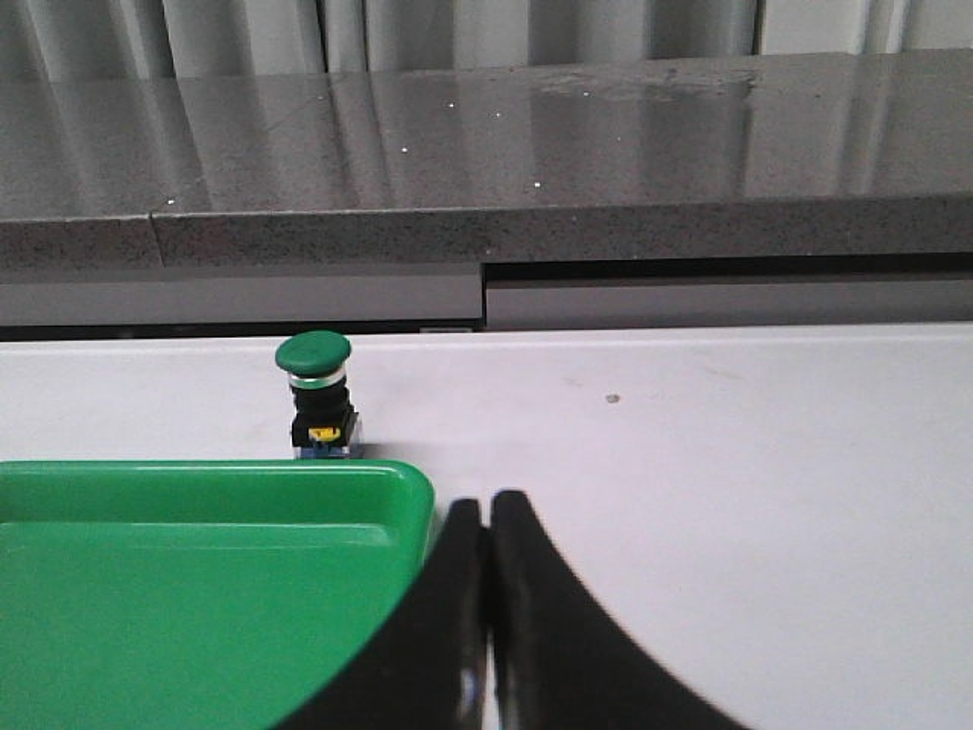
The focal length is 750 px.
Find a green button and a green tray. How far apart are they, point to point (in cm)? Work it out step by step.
Green button: at (312, 353), depth ≈ 37.6 cm
Green tray: at (180, 593), depth ≈ 34.0 cm
Gap in the image plane ≈ 11.9 cm
Depth gap = 37.6 − 34.0 = 3.6 cm
Straight-line distance = √(gap in the image plane² + depth gap²) = √(11.9² + 3.6²) = 12.4 cm
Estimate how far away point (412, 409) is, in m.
0.466
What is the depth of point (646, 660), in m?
0.071
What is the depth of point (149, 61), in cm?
99.7
